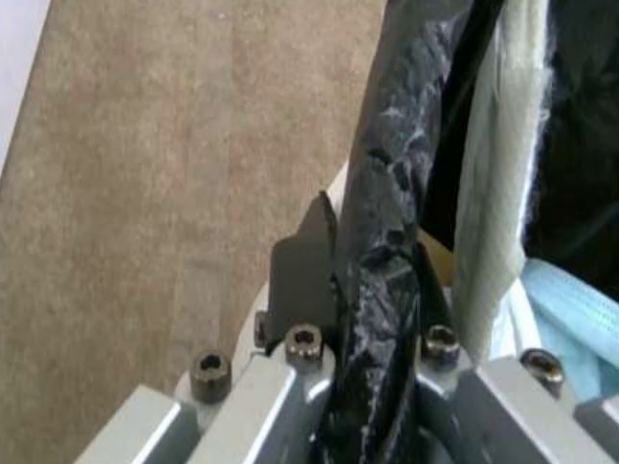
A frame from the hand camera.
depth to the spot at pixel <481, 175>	5 in
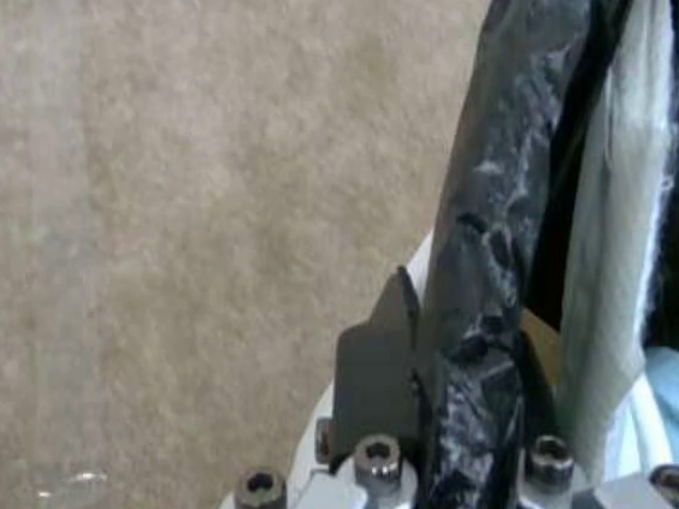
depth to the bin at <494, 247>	4 in
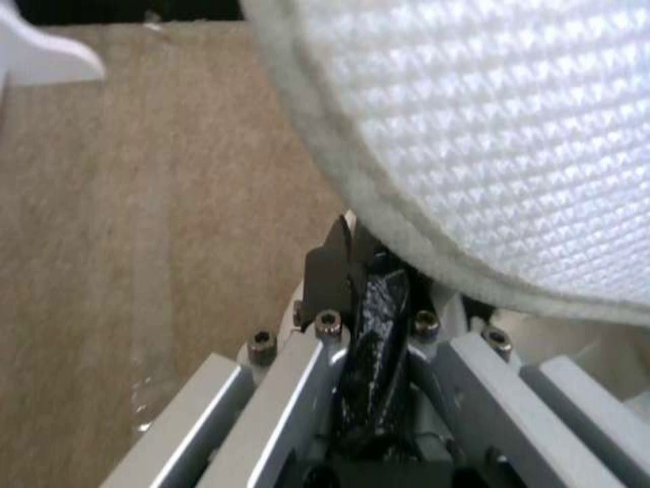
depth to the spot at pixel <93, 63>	22 in
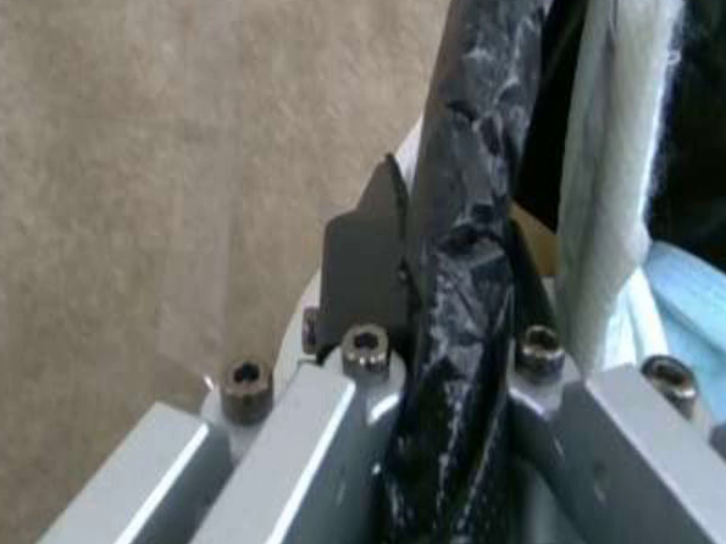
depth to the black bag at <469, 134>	4 in
